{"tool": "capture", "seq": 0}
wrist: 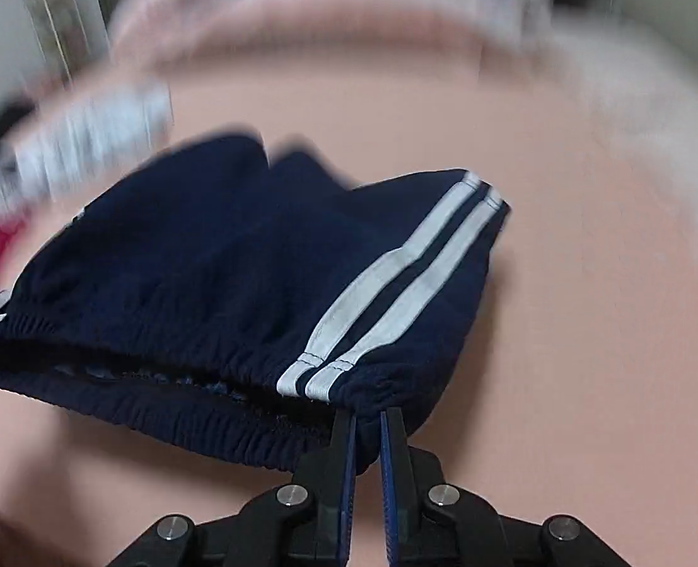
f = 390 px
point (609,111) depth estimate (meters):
0.530
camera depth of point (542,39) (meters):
0.592
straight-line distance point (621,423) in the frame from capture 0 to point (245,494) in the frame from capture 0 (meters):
0.255
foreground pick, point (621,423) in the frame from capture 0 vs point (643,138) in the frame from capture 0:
point (621,423) in the frame from capture 0
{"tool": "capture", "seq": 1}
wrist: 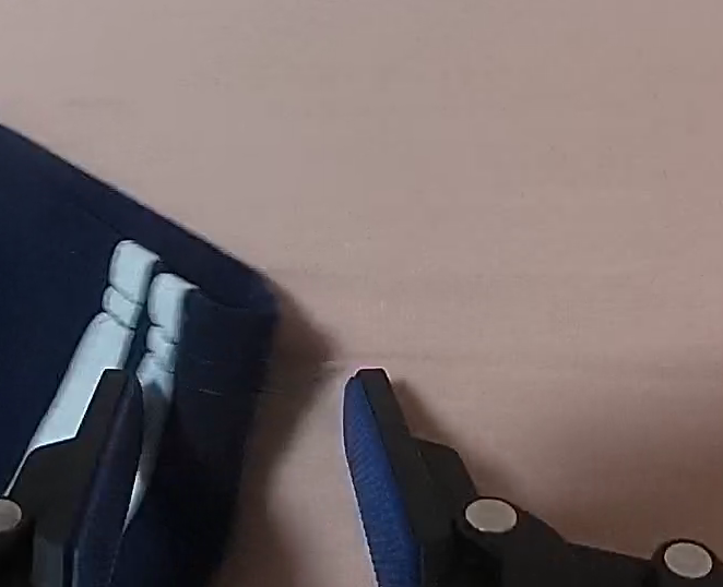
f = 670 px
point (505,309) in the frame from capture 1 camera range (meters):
0.141
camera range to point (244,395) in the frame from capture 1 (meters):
0.138
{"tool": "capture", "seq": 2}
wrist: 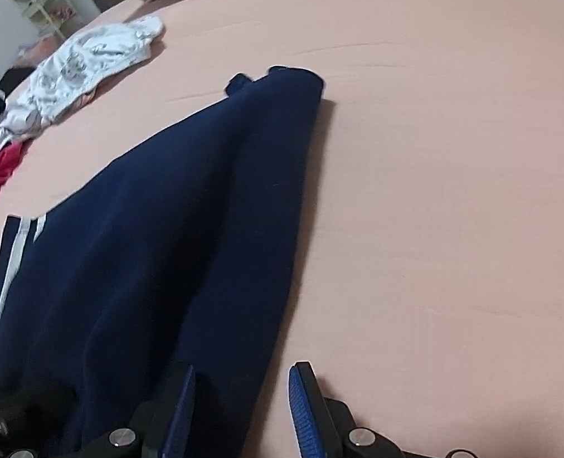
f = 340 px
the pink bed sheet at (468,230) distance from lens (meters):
0.160
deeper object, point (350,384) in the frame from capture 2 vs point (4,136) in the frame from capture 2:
point (4,136) in the frame from capture 2
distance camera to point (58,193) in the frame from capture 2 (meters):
0.302
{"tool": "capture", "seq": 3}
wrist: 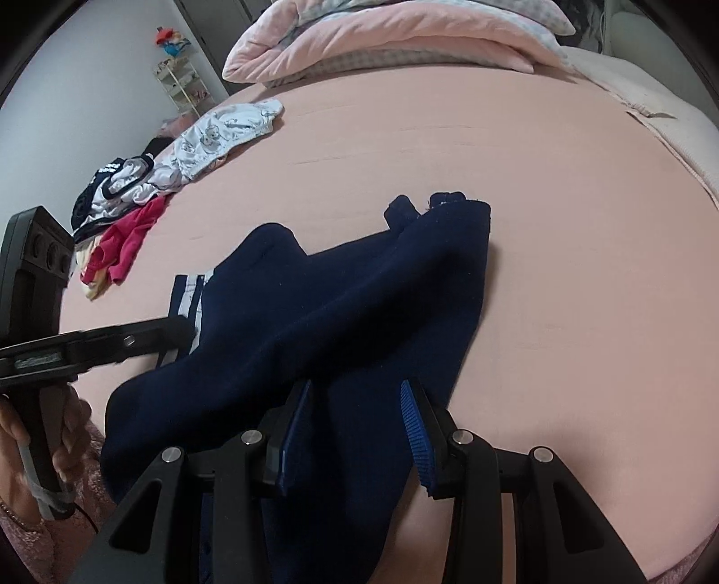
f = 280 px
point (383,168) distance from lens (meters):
0.253
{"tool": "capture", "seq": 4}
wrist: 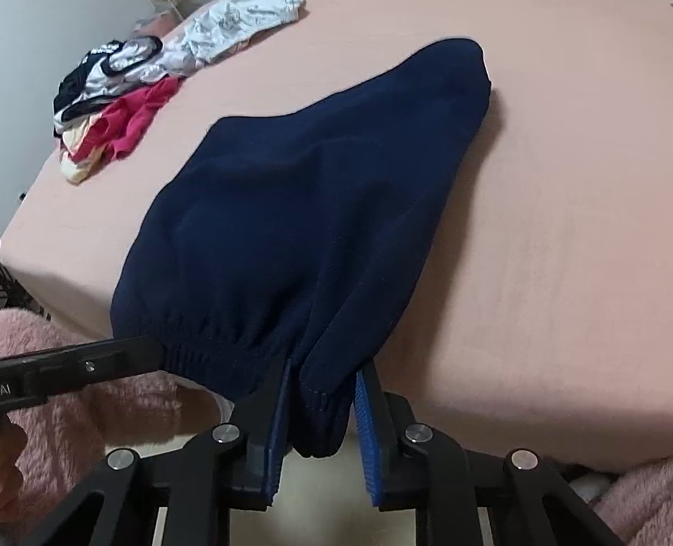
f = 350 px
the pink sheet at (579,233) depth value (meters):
0.160
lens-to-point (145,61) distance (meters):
0.467
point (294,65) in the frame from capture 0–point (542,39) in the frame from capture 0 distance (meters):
0.496
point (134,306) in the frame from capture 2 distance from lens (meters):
0.126
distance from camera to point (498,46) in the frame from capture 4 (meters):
0.274
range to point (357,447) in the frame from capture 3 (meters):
0.124
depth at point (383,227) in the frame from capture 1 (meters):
0.150
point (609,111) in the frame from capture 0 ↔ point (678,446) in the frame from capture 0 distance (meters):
0.589
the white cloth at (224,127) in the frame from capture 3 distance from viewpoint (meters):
0.390
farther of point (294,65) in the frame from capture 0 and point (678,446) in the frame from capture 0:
point (294,65) in the frame from capture 0
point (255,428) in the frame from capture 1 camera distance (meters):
0.143
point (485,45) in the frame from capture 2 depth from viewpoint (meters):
0.260
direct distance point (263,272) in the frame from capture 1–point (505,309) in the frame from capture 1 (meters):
0.054
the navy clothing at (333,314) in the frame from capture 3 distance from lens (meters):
0.129
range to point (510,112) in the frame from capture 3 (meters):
0.268
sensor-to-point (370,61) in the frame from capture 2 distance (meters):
0.276
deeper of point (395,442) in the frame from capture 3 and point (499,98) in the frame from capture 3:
point (499,98) in the frame from capture 3
